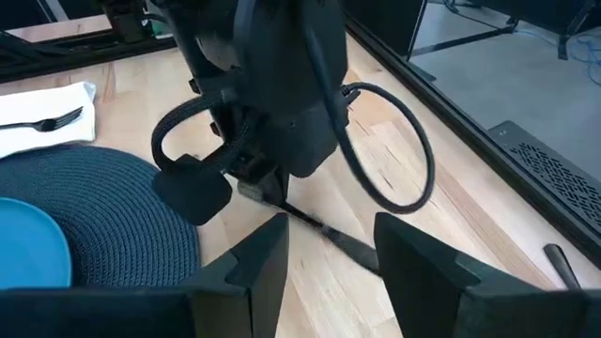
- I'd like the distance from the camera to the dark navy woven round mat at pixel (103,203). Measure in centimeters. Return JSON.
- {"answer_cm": 32.9}
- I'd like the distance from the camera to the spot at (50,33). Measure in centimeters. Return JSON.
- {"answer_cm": 55.7}
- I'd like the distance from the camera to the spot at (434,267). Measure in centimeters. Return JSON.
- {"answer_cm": 6.7}
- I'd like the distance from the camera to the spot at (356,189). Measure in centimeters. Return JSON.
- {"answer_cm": 34.6}
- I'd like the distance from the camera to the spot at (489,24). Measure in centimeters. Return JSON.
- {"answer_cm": 235.7}
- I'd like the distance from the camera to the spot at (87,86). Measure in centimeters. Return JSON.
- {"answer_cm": 43.1}
